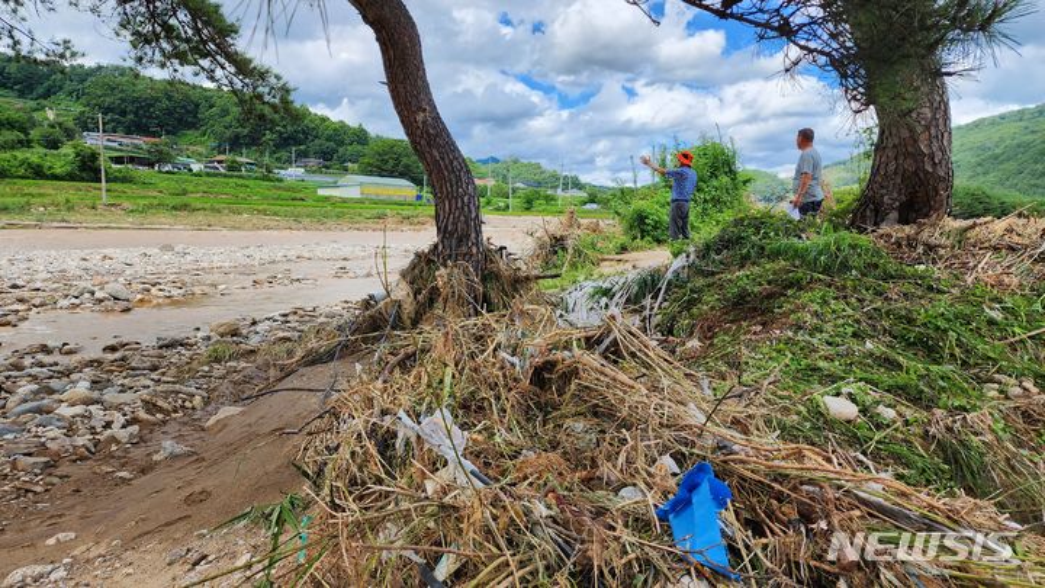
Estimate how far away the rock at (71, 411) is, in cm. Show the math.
Endpoints: (53, 412), (88, 414)
Real size ~ 26.9 cm
Size in the image = sqrt((88 - 53)**2 + (414 - 412)**2) = 35 px
Focal length ~ 610 px
Distance from the camera = focal length * real size / size in the image = 610 * 26.9 / 35 = 468.8 cm
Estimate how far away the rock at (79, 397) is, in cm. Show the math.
Endpoints: (60, 397), (98, 396)
Real size ~ 30.7 cm
Size in the image = sqrt((98 - 60)**2 + (397 - 396)**2) = 38 px
Distance from the camera = focal length * real size / size in the image = 610 * 30.7 / 38 = 492.8 cm
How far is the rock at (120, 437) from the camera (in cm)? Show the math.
Endpoints: (98, 442), (139, 434)
Real size ~ 29.7 cm
Size in the image = sqrt((139 - 98)**2 + (442 - 434)**2) = 42 px
Distance from the camera = focal length * real size / size in the image = 610 * 29.7 / 42 = 431.4 cm
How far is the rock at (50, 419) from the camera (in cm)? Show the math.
Endpoints: (33, 420), (69, 423)
Real size ~ 26.2 cm
Size in the image = sqrt((69 - 33)**2 + (423 - 420)**2) = 36 px
Distance from the camera = focal length * real size / size in the image = 610 * 26.2 / 36 = 443.9 cm
